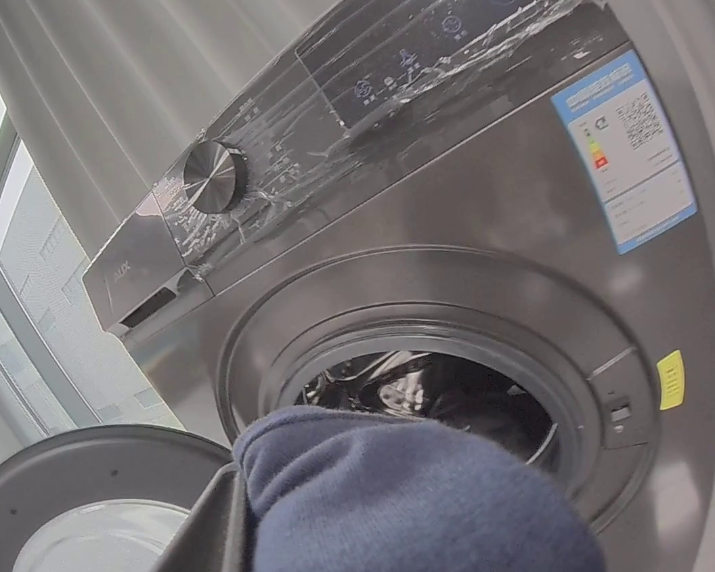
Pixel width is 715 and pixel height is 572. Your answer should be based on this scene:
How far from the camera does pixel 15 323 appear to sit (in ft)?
5.609

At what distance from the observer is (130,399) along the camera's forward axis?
5.903 feet

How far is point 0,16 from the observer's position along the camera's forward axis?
660 mm

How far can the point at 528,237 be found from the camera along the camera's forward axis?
23.2 centimetres

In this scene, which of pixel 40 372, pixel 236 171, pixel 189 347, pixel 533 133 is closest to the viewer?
pixel 533 133

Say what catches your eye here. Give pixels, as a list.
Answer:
- navy garment (432, 533)

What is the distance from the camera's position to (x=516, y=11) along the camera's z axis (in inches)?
6.67

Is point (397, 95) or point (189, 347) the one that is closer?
point (397, 95)

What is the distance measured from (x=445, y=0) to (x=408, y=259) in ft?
0.562

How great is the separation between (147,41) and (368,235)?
0.922 m

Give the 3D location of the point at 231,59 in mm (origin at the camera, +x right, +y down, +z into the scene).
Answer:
(-264, -533, 689)

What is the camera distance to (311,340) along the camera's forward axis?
32.0 centimetres

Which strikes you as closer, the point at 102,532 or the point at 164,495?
the point at 102,532

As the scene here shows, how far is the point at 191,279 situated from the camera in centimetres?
30.6

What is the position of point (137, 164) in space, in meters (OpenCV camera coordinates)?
(-0.613, -0.360, 0.841)

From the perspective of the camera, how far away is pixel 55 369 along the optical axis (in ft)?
6.078

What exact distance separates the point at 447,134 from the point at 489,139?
0.027 meters

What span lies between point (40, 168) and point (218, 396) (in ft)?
4.040
